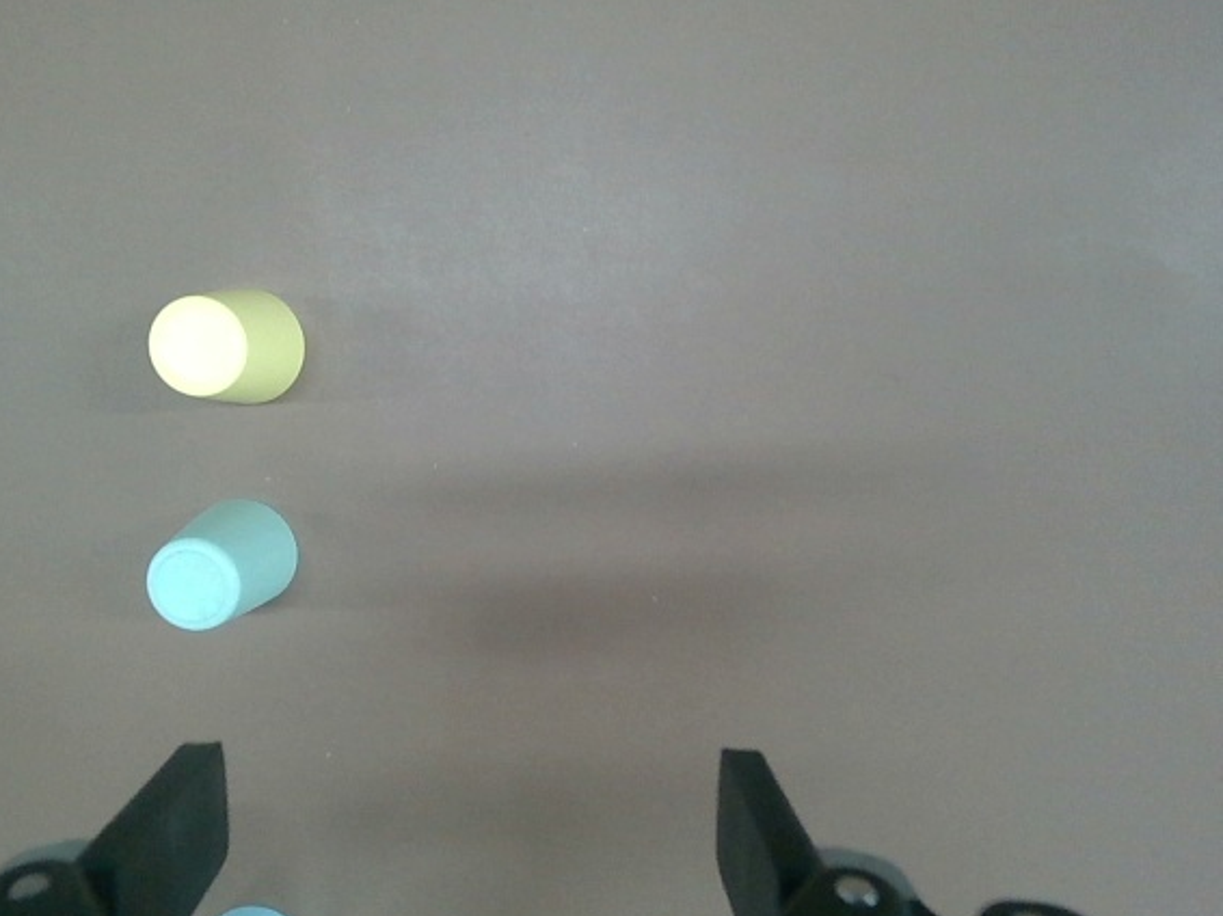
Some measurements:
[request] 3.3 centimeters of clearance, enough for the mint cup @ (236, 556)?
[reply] nope
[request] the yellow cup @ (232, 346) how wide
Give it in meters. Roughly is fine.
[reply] Just about 0.06 meters.
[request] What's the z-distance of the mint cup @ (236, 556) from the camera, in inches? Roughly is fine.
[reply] 20 inches.
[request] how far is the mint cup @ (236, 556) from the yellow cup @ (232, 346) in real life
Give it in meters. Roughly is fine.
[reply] 0.12 meters
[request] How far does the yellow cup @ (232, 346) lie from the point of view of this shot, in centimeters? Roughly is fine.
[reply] It's roughly 47 centimeters from the lens.
